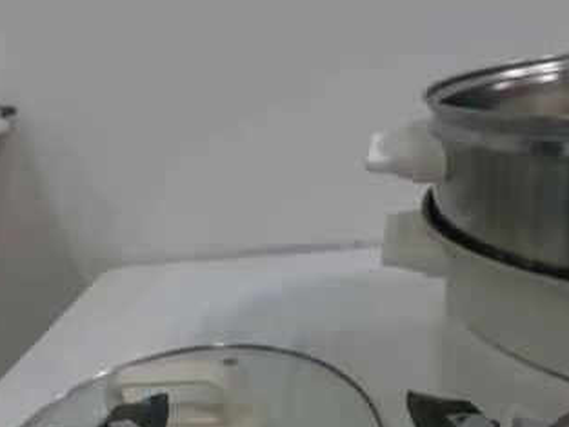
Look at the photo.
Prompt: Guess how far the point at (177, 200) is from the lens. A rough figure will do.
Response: 75cm.

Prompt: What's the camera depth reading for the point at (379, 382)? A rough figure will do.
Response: 46cm.

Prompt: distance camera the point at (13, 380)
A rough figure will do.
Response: 53cm.

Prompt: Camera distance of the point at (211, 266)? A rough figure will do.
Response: 73cm.

